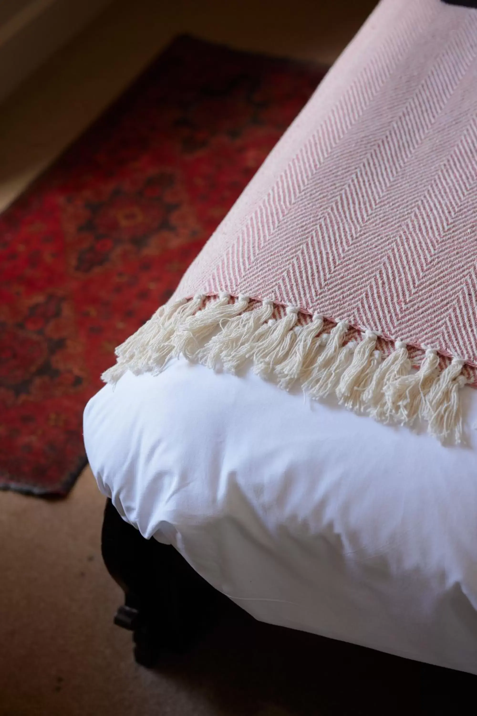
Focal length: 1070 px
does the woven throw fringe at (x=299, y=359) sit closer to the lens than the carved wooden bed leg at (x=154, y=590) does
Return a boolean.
True

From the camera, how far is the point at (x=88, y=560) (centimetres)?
167.8

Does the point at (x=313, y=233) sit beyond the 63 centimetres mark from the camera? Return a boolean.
True

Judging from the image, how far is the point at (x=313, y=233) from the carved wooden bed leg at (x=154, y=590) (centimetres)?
52.3

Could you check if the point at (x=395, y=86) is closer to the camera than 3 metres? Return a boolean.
True

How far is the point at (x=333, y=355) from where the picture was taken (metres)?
1.184

